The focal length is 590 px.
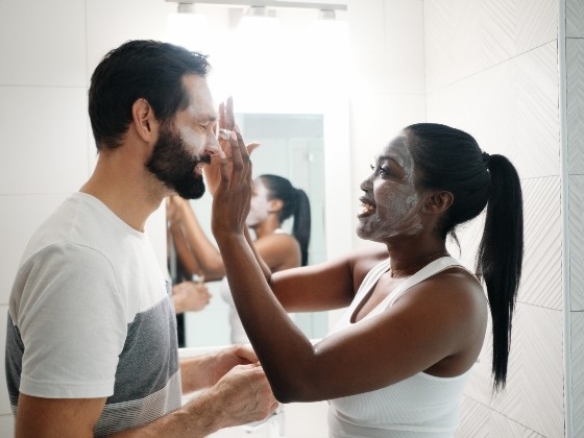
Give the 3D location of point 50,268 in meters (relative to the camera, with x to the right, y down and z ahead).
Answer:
(-0.30, 0.06, 0.72)

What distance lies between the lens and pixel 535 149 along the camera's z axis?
1.21 m

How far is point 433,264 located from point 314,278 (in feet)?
1.17

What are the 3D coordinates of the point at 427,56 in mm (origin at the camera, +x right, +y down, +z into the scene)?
(372, -447, 1629)

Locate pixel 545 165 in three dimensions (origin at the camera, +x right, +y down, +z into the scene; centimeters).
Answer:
(51, -11, 118)

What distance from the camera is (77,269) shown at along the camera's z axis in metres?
0.73

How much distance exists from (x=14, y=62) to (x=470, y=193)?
1.04 meters

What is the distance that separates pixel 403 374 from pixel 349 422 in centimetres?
18

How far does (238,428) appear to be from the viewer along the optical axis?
1.44 m

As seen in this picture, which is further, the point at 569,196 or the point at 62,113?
the point at 62,113

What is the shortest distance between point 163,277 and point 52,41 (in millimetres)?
714

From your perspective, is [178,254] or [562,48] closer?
[562,48]

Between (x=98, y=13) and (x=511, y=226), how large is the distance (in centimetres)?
104

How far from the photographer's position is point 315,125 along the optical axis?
5.06ft

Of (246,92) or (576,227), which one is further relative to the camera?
(246,92)

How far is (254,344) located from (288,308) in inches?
15.7

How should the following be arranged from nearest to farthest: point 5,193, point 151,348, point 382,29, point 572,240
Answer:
point 151,348 → point 572,240 → point 5,193 → point 382,29

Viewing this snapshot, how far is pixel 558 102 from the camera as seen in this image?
1.14 metres

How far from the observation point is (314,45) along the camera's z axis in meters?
1.52

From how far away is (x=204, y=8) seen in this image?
1.46 metres

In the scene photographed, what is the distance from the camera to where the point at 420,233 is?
1.09 meters

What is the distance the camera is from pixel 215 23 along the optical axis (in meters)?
1.47

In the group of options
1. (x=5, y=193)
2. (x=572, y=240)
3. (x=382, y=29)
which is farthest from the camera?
(x=382, y=29)
